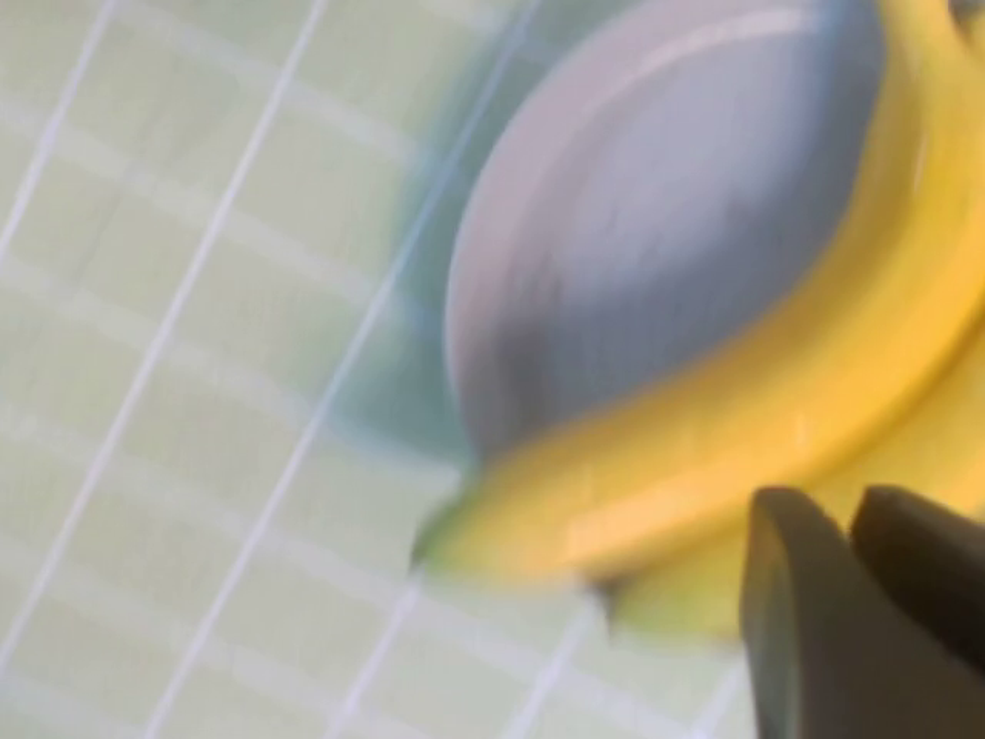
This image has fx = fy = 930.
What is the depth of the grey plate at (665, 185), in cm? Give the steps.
Real size ~ 14.0 cm
Edges: (447, 330), (878, 39)
Size in pixels = sqrt((878 - 447)**2 + (330 - 39)**2) = 520 px
Distance = focal length * real size / size in pixels = 930 * 14.0 / 520 = 25.0 cm
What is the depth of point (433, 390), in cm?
27.2
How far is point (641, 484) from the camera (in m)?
0.23
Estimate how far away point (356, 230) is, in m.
0.27
